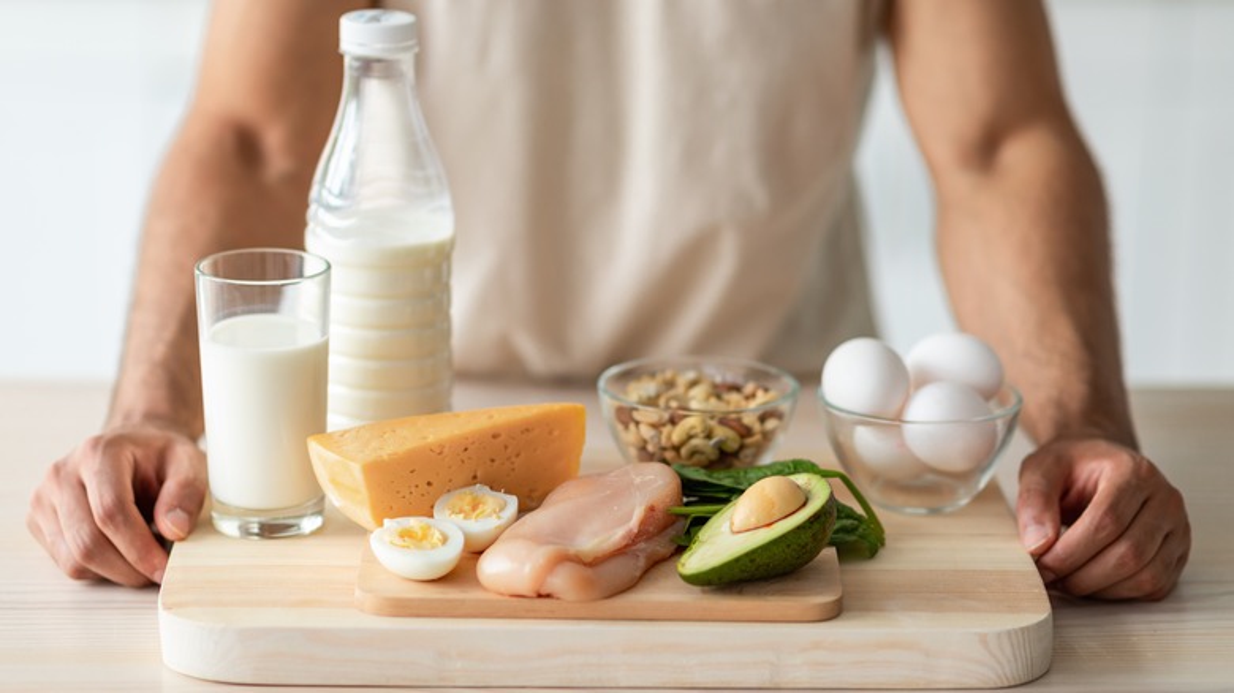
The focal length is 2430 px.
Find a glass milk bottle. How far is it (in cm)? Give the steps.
Location: (382, 231)
Edge pixels: (375, 10), (388, 418)
Span in pixels = sqrt((388 - 375)^2 + (418 - 10)^2) = 408 px
Physical span: about 23.2 cm
Distance = focal length * physical span / span in pixels = 2430 * 23.2 / 408 = 138.2 cm
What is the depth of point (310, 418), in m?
1.324
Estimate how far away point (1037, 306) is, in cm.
158.1
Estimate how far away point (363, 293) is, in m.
1.378
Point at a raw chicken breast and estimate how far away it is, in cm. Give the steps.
Location: (589, 537)
Edge pixels: (483, 584), (681, 494)
Span in pixels = sqrt((681 - 483)^2 + (584 - 494)^2) = 217 px
Physical span: about 11.3 cm
Distance = focal length * physical span / span in pixels = 2430 * 11.3 / 217 = 126.5 cm
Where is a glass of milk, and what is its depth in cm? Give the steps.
Location: (263, 388)
Edge pixels: (263, 249), (263, 537)
Span in pixels = 537 - 249 = 288 px
Physical span: about 15.6 cm
Distance = focal length * physical span / span in pixels = 2430 * 15.6 / 288 = 131.6 cm
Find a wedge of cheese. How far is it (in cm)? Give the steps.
Location: (448, 458)
Edge pixels: (318, 477), (581, 439)
Span in pixels = sqrt((581 - 318)^2 + (477 - 439)^2) = 266 px
Physical span: about 14.3 cm
Distance = focal length * physical span / span in pixels = 2430 * 14.3 / 266 = 130.6 cm
